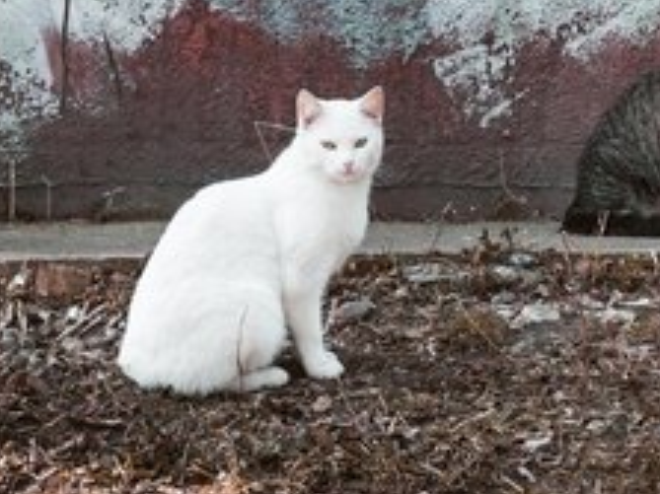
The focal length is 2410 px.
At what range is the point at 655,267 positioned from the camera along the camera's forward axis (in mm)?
7094

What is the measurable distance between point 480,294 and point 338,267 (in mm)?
590

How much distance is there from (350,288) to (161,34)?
1775 millimetres

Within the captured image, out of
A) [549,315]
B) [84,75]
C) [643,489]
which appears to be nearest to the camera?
[643,489]

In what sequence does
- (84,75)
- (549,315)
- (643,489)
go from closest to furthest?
(643,489), (549,315), (84,75)

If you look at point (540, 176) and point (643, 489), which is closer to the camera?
point (643, 489)

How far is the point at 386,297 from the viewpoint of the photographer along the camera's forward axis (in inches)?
267

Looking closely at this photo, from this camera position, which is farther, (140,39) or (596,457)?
(140,39)

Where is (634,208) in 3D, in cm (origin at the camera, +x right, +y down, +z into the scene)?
(100, -13, 801)

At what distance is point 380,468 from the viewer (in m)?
5.34

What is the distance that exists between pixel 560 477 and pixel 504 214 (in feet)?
10.6

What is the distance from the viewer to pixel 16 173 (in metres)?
8.27

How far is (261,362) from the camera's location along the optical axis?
5781 mm

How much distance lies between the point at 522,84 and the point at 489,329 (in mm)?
2324

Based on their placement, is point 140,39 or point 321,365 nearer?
point 321,365

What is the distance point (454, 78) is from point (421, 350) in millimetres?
2369

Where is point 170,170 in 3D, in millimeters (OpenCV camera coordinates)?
(-553, -266, 8330)

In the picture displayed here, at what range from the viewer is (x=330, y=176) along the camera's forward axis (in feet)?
19.3

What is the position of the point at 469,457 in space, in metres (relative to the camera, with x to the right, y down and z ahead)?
(0.31, 0.47, 5.42)

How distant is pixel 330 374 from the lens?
595 cm

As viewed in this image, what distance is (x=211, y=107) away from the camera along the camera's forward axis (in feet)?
27.4

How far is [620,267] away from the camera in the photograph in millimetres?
7063

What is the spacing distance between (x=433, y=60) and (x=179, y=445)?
10.7ft
